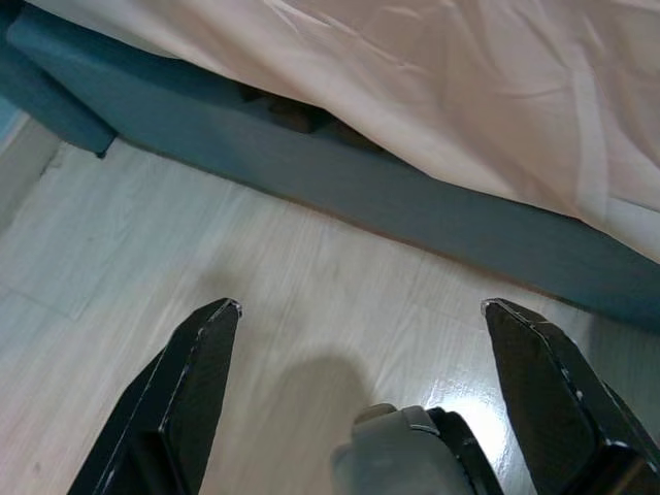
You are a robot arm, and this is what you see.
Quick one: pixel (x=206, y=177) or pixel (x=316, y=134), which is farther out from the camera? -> Pixel (x=206, y=177).
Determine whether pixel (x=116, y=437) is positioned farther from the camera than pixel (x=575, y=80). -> No.
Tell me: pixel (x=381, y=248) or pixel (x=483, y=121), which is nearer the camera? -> Pixel (x=483, y=121).
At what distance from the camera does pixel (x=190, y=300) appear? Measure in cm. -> ~54.2 centimetres.
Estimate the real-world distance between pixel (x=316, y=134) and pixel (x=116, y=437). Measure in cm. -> ~27.8 centimetres.
